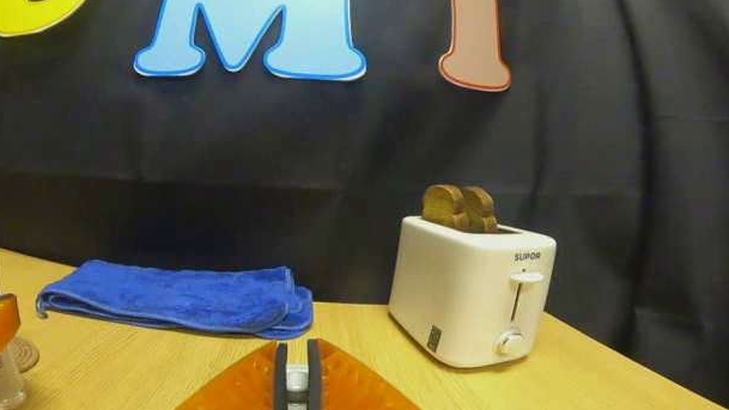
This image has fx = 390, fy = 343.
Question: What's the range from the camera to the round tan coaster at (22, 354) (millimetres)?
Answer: Close to 235 mm.

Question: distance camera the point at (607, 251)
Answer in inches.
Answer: It's roughly 23.0 in from the lens.

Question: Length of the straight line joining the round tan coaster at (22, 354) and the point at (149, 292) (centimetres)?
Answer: That's roughly 20.6 cm.

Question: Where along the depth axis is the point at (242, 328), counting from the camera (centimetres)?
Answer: Its depth is about 41.7 cm.

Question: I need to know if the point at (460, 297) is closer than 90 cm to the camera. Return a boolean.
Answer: true

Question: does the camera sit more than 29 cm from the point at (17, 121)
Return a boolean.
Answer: true

